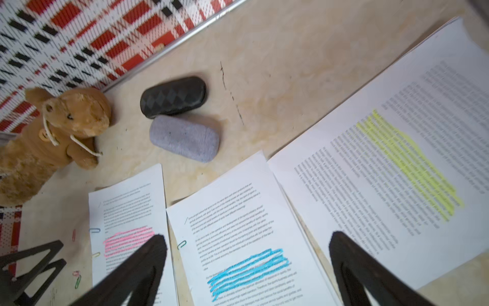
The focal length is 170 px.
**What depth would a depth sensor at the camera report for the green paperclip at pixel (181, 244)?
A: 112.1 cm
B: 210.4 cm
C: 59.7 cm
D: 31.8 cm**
D: 31.8 cm

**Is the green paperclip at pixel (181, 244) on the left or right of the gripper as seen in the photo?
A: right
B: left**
B: left

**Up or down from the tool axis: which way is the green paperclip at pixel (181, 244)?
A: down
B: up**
A: down

